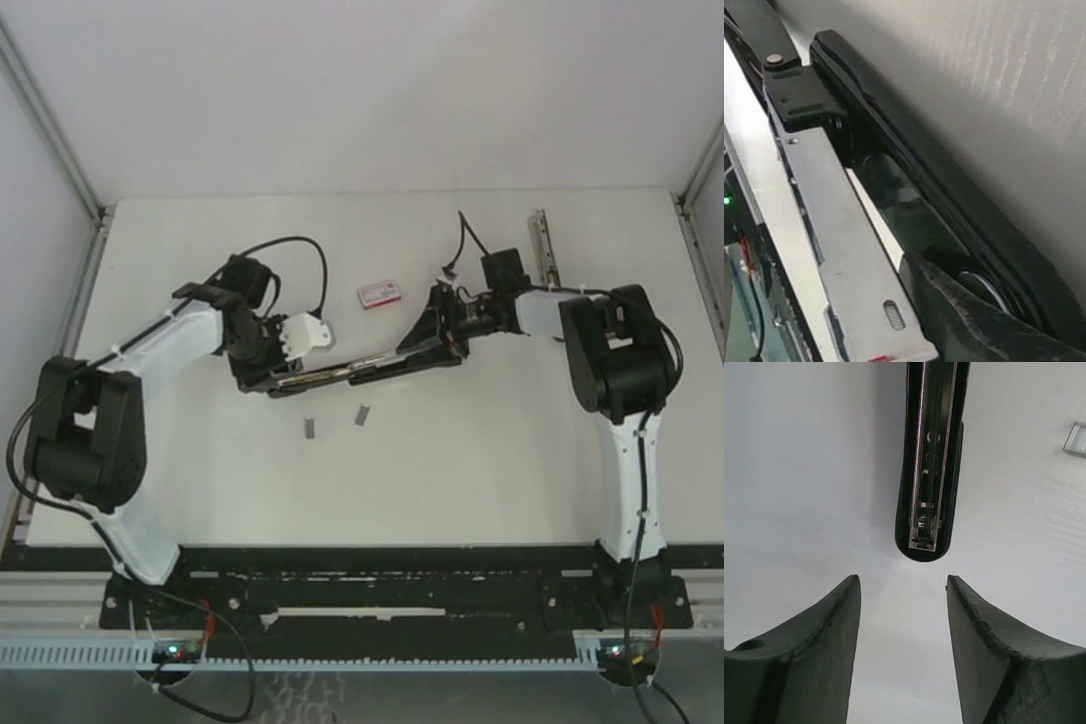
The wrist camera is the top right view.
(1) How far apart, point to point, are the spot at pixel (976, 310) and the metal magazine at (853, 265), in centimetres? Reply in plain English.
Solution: A string stretched from the spot at pixel (976, 310) to the metal magazine at (853, 265) would measure 3.8 cm.
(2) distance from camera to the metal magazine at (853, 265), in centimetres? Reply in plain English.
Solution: The estimated depth of the metal magazine at (853, 265) from the camera is 13.0 cm.
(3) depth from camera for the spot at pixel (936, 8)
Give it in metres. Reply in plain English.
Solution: Seen from the camera, the spot at pixel (936, 8) lies at a depth of 0.138 m.
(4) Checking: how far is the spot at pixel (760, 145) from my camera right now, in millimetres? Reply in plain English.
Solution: In camera coordinates, the spot at pixel (760, 145) has a depth of 417 mm.
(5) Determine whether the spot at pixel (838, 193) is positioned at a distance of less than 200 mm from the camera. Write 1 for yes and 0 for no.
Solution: 1
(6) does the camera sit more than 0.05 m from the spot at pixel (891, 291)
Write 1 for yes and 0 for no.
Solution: 1
